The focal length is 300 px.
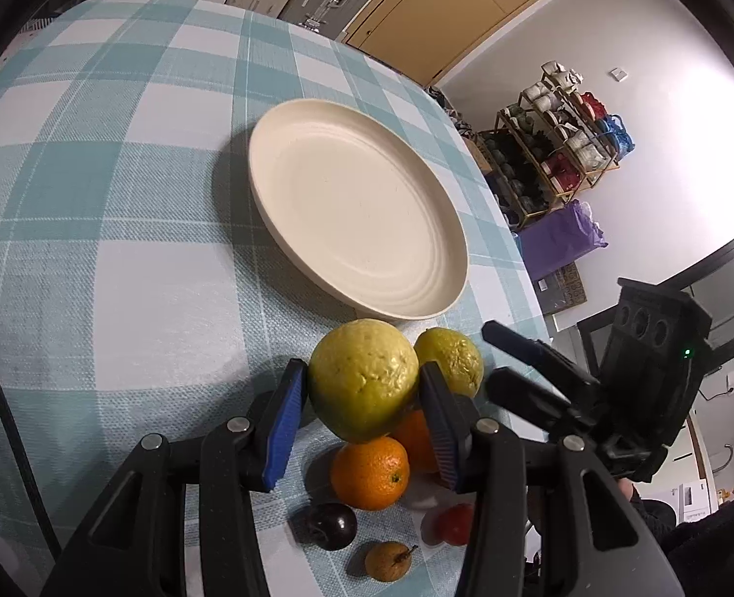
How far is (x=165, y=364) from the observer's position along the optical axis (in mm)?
113

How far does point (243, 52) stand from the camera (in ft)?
0.735

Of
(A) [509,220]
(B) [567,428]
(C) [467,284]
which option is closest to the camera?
(B) [567,428]

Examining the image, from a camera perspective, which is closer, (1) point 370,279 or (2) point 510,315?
(1) point 370,279

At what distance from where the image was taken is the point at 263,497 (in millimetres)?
116

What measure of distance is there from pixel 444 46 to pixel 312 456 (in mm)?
2650

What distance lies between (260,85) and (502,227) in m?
0.391

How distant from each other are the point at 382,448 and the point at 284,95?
297 millimetres

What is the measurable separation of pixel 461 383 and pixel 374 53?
2.430 metres

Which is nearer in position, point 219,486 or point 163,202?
point 219,486

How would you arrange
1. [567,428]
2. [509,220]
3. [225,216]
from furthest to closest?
[509,220]
[225,216]
[567,428]

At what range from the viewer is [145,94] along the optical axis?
140 mm

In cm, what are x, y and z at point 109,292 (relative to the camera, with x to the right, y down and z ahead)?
(-12.2, -0.1, 10.4)

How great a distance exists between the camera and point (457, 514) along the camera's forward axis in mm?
154

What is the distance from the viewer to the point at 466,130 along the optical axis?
176.4cm

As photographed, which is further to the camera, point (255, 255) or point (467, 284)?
point (467, 284)

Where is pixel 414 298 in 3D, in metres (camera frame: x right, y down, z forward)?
(0.036, 0.000, 0.228)

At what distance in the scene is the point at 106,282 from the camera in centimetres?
10.4

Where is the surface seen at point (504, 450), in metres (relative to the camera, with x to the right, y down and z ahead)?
(0.036, 0.040, 0.066)

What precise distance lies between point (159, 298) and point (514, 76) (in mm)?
2499

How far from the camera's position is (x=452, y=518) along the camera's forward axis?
15.4cm

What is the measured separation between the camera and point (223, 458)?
62 millimetres
